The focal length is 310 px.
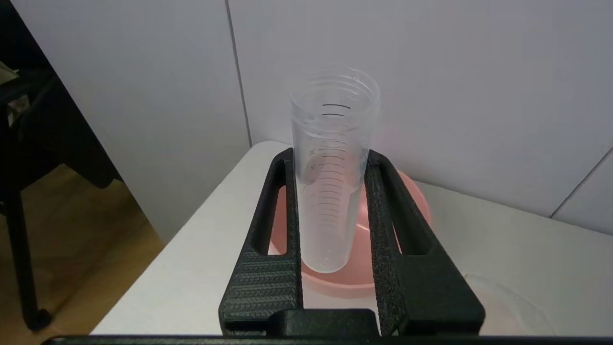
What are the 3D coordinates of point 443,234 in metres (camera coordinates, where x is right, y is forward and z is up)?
(0.157, 0.345, -0.072)

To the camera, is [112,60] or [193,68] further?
[112,60]

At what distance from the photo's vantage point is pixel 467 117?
1.066 feet

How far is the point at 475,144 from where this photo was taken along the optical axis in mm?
341

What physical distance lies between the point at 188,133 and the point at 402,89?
1.186 feet

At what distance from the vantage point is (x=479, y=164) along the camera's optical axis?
355 mm

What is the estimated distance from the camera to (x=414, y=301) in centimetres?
6.6

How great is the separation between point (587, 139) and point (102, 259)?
1.478 meters

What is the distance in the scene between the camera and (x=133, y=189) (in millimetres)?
793

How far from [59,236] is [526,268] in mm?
1636

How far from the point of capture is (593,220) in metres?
0.341

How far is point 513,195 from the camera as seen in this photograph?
1.189 ft

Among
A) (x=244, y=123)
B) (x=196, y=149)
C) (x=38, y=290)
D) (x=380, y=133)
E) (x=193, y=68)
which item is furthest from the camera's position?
(x=38, y=290)

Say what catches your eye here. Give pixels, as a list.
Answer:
- clear graduated test tube [331, 211]

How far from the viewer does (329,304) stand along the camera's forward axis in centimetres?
29.8

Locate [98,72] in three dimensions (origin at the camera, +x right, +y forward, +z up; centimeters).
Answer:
(-33.6, 50.2, 16.1)

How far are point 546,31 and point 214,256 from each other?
37.3cm

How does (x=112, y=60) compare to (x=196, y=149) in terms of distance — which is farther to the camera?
(x=196, y=149)
